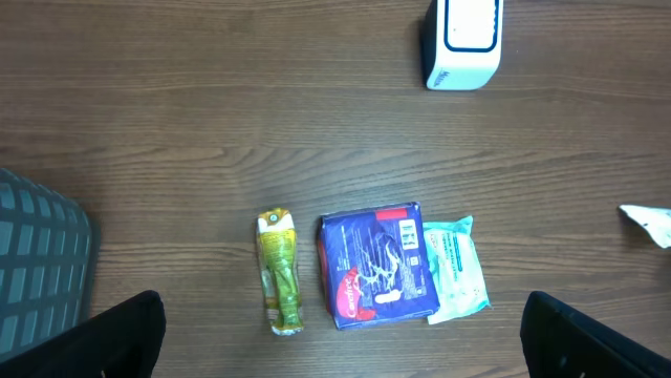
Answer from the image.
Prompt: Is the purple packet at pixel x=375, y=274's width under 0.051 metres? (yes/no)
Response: No

